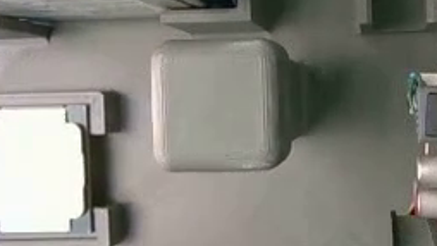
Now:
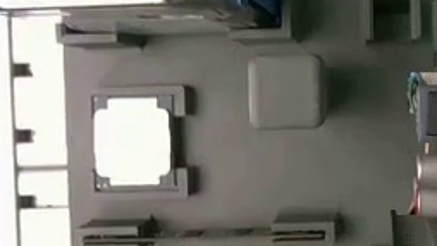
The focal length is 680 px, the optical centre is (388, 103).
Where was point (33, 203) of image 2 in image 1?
out of view
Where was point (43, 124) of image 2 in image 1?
out of view
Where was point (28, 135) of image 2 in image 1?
out of view
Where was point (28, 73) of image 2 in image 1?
out of view
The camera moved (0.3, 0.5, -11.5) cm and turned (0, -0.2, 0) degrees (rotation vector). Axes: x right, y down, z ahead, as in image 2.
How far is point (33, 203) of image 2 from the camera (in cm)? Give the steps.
Match in image 1: out of view, so can't triangulate
Depth: about 41.4 cm
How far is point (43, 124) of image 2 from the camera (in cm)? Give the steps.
Match in image 1: out of view, so can't triangulate
Depth: about 40.9 cm
